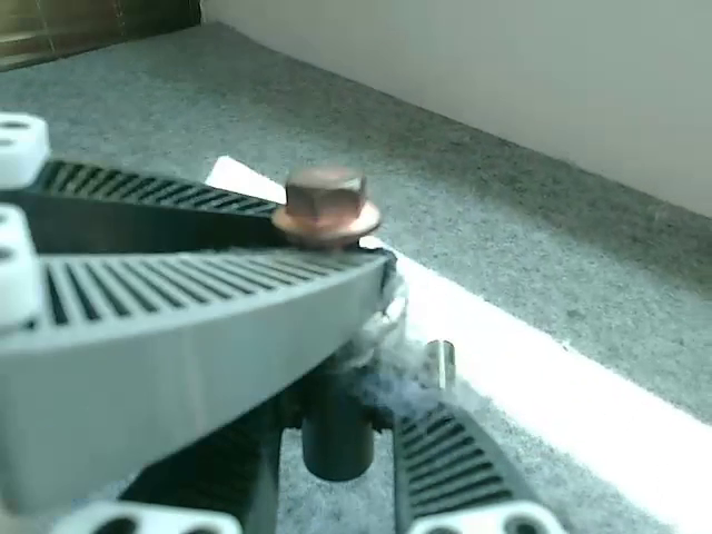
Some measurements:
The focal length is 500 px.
The range from the camera to the surface at 393,41 is 19.7 inches.
For the surface at 461,218 versus the surface at 112,81, the deeper object is the surface at 112,81.
In this image, the depth of the surface at 325,141 is roughly 18.8 inches.
The vector from the surface at 121,345 to the surface at 455,256 has a length of 12.3 inches.
From the look of it, the surface at 59,217 is 4.0 inches from the camera.
From the look of it, the surface at 455,256 is 14.1 inches from the camera.
